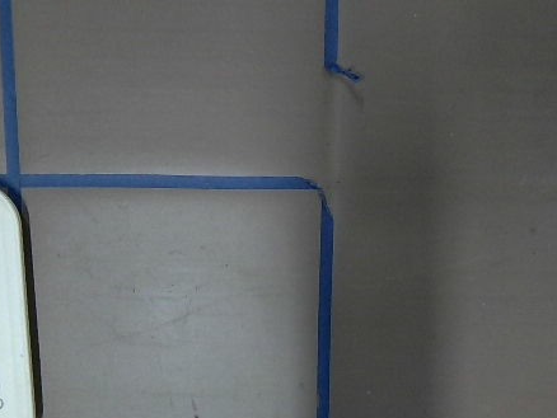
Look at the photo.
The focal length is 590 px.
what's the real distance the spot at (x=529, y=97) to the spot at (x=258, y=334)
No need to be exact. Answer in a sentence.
It comes to 11 inches.
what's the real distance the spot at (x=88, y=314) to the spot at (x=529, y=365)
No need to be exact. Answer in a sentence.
It comes to 14 inches.
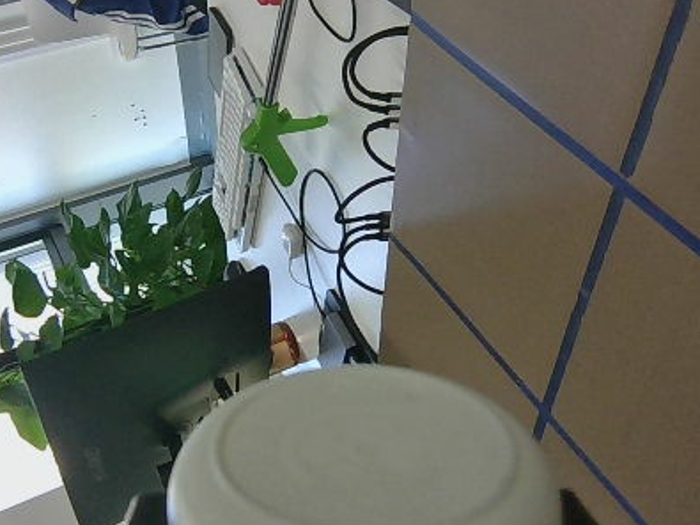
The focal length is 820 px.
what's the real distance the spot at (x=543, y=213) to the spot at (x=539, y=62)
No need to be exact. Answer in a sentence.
It comes to 4 inches.
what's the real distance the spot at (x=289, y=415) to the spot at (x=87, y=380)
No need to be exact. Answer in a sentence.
It comes to 35 inches.
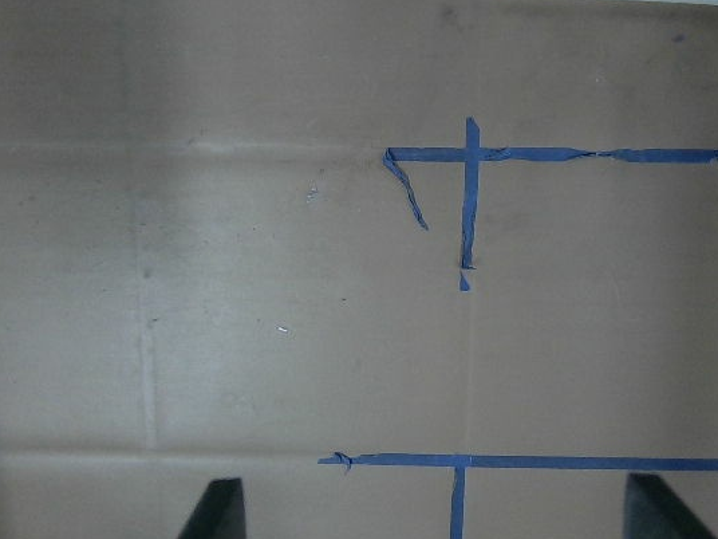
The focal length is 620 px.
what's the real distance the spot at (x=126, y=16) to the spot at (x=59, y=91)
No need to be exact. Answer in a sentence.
It comes to 3 inches.
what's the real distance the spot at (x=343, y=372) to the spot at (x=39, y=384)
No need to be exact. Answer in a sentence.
It comes to 10 inches.
